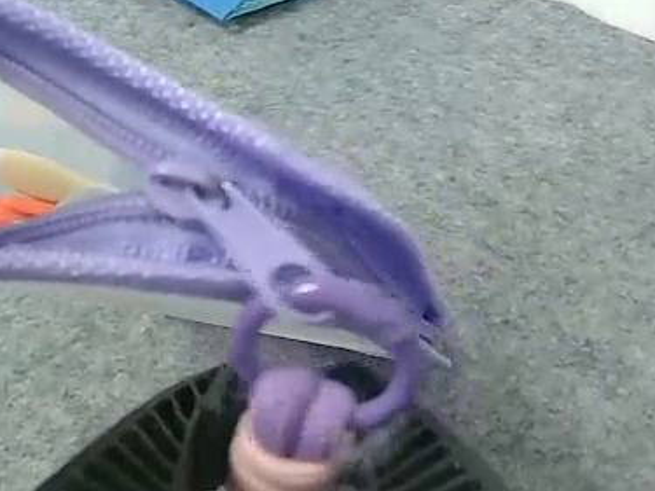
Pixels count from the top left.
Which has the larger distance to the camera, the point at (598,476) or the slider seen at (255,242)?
point at (598,476)
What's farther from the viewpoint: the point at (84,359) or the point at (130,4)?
point at (130,4)
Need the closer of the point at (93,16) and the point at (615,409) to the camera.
point at (615,409)
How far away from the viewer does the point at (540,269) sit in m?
0.316
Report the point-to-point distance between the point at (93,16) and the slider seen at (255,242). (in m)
0.413
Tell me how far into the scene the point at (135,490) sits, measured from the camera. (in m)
0.097
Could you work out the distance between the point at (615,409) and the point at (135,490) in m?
0.211
